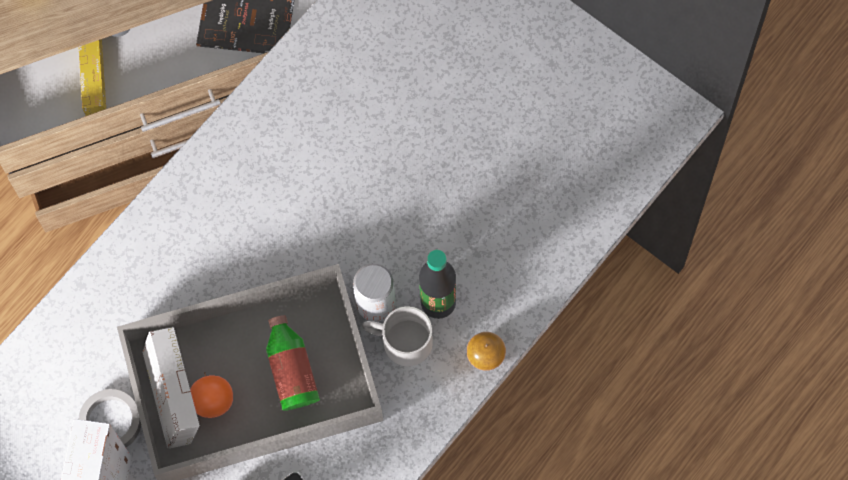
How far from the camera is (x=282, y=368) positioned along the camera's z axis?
3.376 meters

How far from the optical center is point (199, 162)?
3.585 m

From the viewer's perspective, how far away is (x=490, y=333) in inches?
134.83

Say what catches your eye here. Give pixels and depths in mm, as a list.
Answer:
- box (170, 388): 3347 mm

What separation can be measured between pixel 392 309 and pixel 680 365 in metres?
1.094

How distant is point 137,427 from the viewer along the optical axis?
3.410 m

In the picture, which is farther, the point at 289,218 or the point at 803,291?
the point at 803,291

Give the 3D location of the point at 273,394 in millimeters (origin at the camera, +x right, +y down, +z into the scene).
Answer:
(-250, 257, 3445)

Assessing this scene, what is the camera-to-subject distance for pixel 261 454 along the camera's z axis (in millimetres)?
3404

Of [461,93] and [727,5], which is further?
[461,93]

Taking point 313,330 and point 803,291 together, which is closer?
point 313,330

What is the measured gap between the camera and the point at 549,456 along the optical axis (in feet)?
14.158

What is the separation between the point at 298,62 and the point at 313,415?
639 millimetres

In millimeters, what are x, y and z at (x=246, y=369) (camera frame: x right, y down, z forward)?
(-296, 216, 3460)

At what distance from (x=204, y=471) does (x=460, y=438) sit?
1.028m

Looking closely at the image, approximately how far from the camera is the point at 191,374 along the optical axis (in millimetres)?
3459

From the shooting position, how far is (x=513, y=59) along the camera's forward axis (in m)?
3.637

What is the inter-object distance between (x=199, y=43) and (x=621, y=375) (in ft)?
3.700
